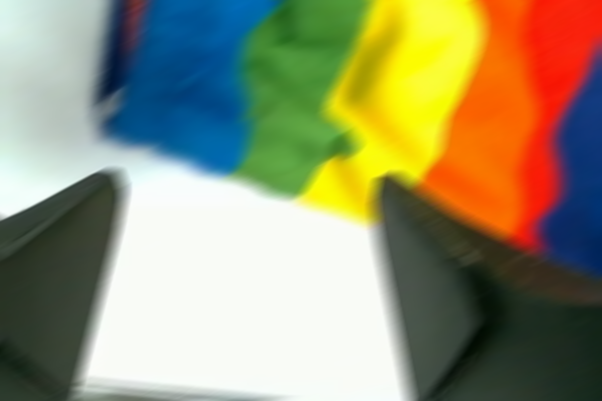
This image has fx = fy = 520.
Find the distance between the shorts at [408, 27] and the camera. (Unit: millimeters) 245 mm
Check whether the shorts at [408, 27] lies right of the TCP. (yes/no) yes
